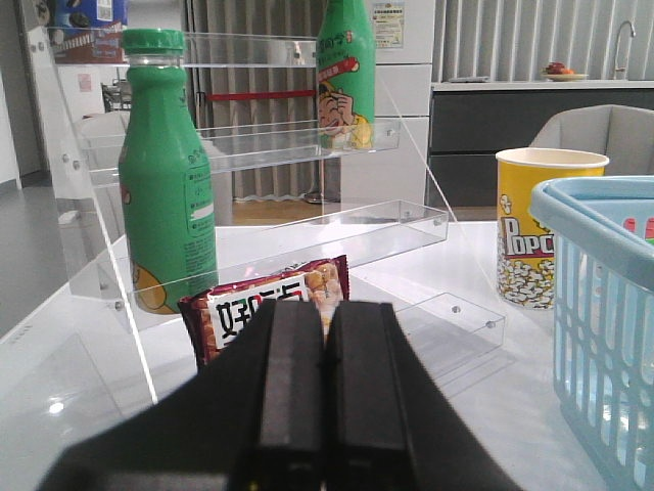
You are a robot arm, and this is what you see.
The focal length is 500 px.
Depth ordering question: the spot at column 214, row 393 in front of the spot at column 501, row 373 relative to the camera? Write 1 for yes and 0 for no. 1
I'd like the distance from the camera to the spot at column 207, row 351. Somewhere near 34.8cm.
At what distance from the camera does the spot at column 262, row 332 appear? It's roughly 10.1cm from the lens.
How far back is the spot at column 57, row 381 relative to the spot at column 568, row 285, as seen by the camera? My estimate is 10.0cm.
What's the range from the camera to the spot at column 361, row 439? 7.0cm, roughly.
